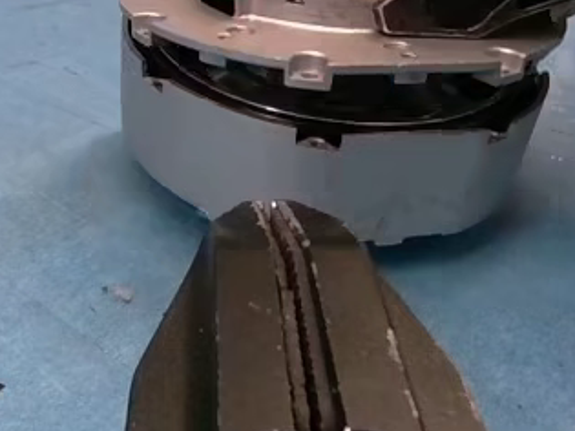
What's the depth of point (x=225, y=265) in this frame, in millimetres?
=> It's roughly 77 millimetres from the lens.
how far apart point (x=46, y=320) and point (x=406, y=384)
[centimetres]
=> About 7.7 centimetres apart.
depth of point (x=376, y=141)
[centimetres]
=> The depth is 12.6 centimetres.
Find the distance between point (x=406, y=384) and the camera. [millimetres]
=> 68 millimetres or so.
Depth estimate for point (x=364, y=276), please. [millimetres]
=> About 80 millimetres.
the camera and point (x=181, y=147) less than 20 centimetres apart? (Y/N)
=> Y
